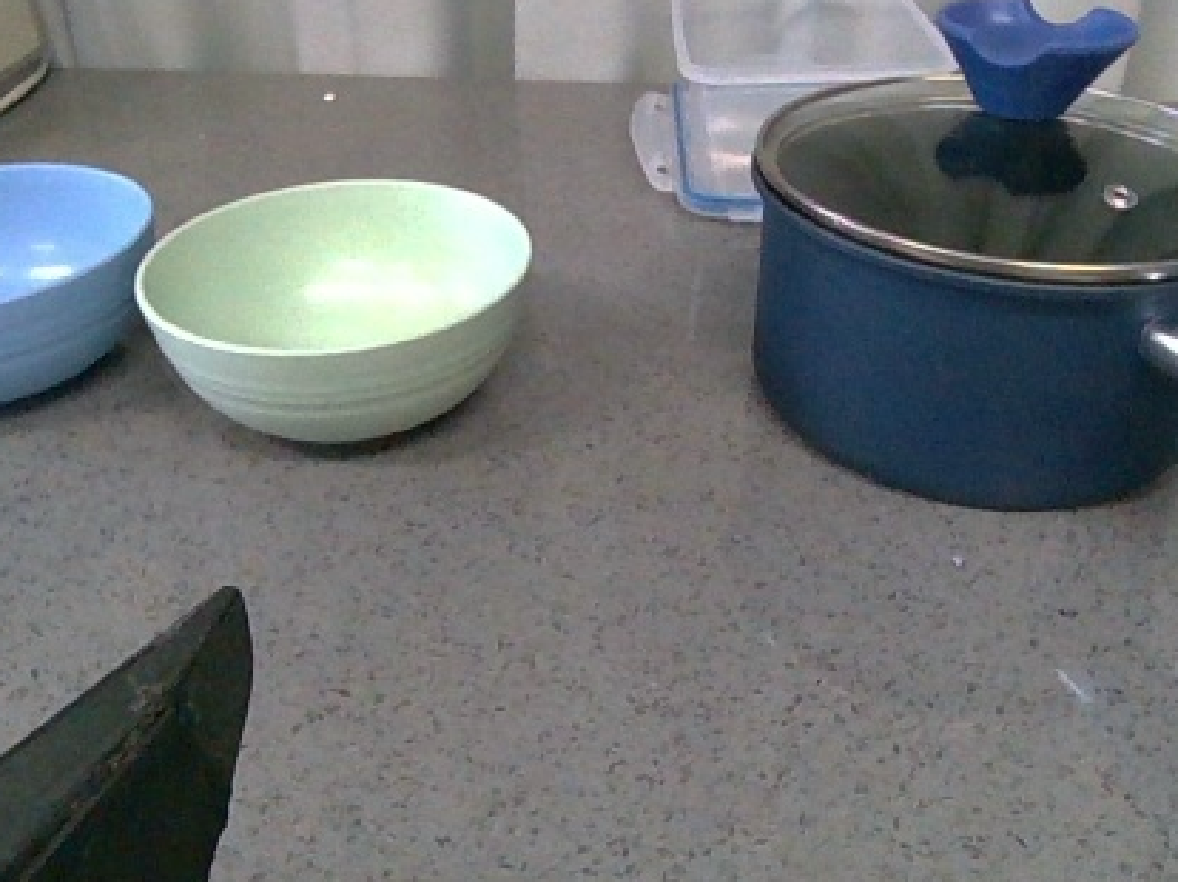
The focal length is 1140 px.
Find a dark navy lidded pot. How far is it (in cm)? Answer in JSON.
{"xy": [1017, 283], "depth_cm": 31.1}
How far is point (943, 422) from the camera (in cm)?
34.8
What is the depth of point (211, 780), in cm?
9.1
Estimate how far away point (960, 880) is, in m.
0.250
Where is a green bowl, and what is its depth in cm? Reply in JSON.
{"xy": [337, 305], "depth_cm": 44.8}
